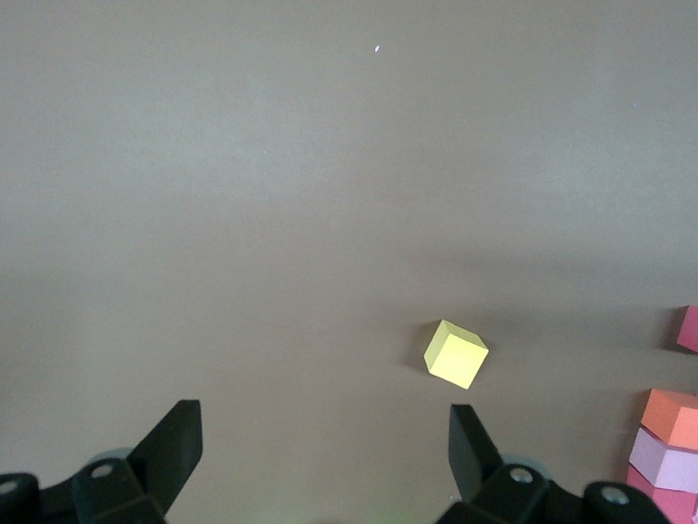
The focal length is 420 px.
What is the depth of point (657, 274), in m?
0.609
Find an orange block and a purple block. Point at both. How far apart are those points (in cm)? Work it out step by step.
Orange block: at (670, 417), depth ≈ 60.3 cm
Purple block: at (670, 468), depth ≈ 60.6 cm
Offset in the image plane ≈ 7.5 cm
Depth offset = 60.6 − 60.3 = 0.3 cm
Total distance = √(offset in the image plane² + depth offset²) = √(7.5² + 0.3²) = 7.5 cm
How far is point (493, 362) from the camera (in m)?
0.639
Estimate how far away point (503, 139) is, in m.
0.583
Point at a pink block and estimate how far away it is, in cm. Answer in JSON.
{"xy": [677, 504], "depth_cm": 61.6}
